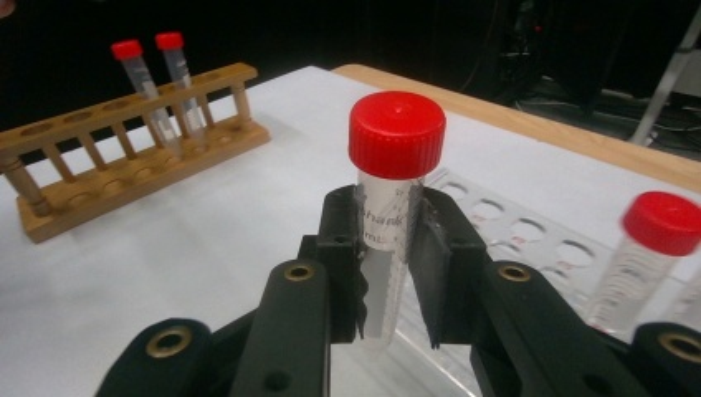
**Question:** From where this photo was taken, how far away is the spot at pixel (136, 156) (mm)? Digits only.
**Answer:** 384

**Question:** Which one is less deep in the scene, the spot at pixel (33, 192) or the spot at pixel (217, 296)?
**Answer:** spot at pixel (217, 296)

**Question:** At which pixel can you see a red cap, and how far away, in mm? If it isn't there, say skip.
**Answer:** (397, 134), 58 millimetres

**Question:** Is there a can in view?
**Answer:** No

